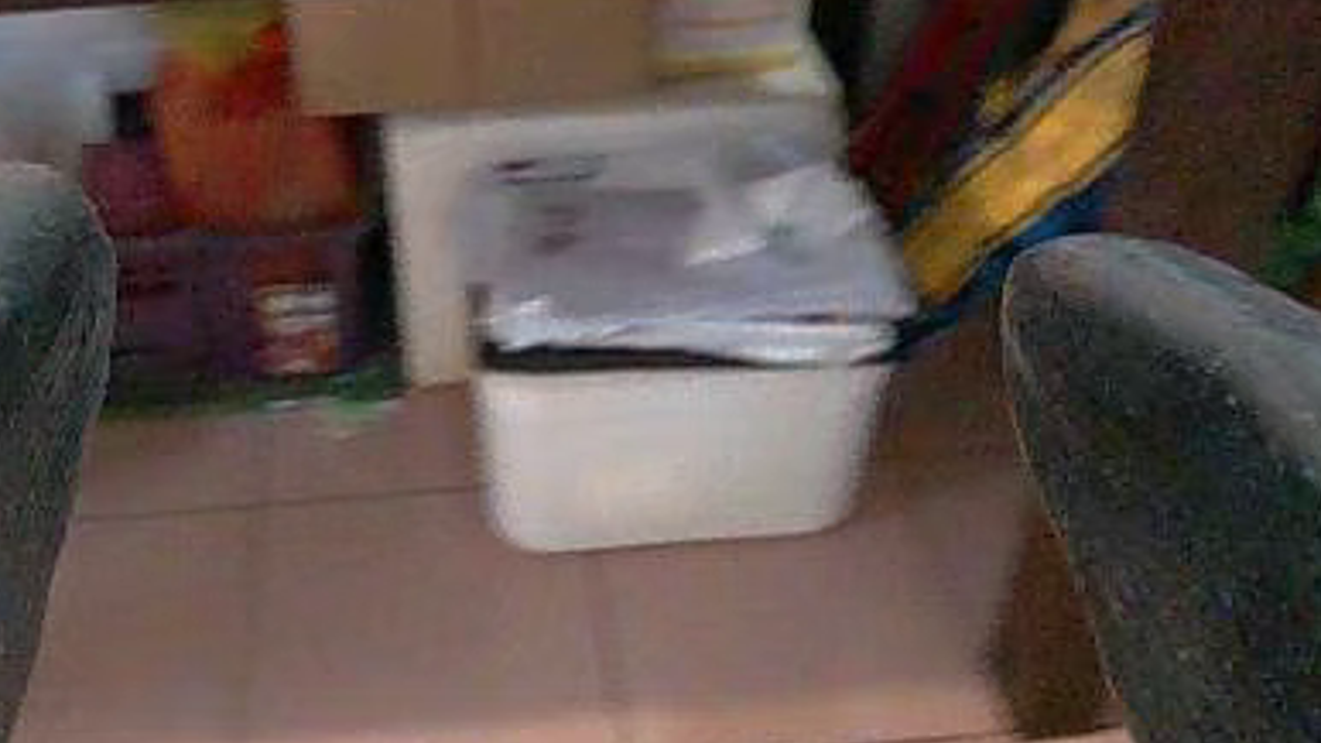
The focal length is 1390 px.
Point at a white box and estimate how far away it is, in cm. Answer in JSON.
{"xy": [597, 457], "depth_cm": 107.3}
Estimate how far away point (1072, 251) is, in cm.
9.8
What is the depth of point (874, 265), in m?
1.013
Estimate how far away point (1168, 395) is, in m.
0.082
